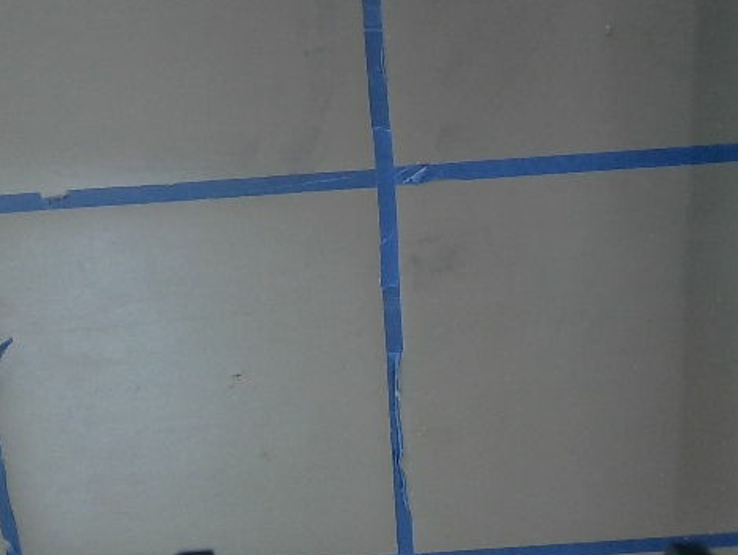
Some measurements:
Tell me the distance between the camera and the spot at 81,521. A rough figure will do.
Roughly 18 in.

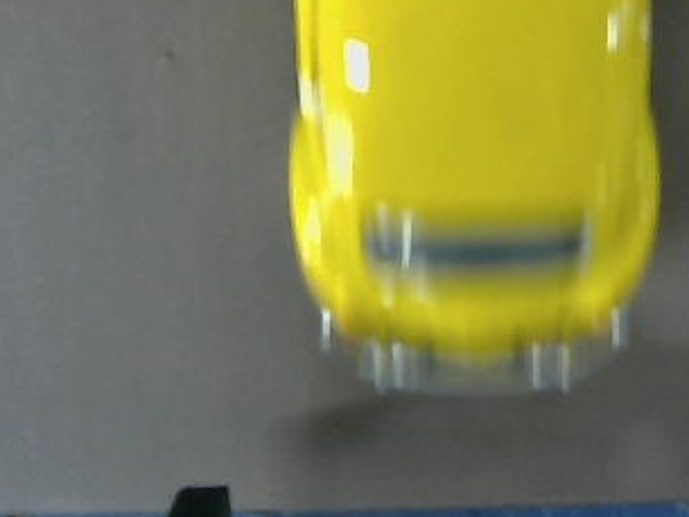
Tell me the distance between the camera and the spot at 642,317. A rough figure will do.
Roughly 6 in.

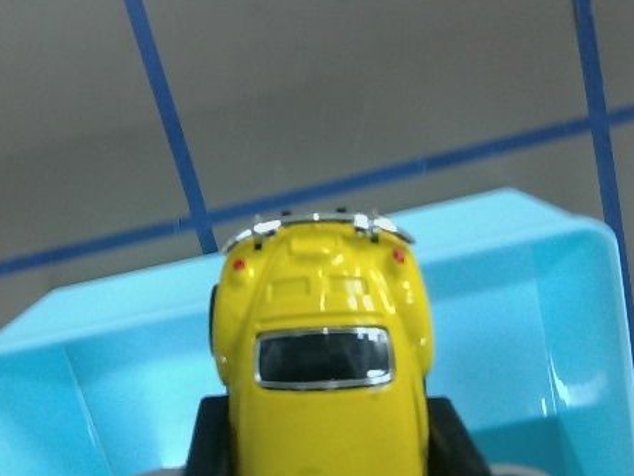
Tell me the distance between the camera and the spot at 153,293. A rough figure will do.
Roughly 14 in.

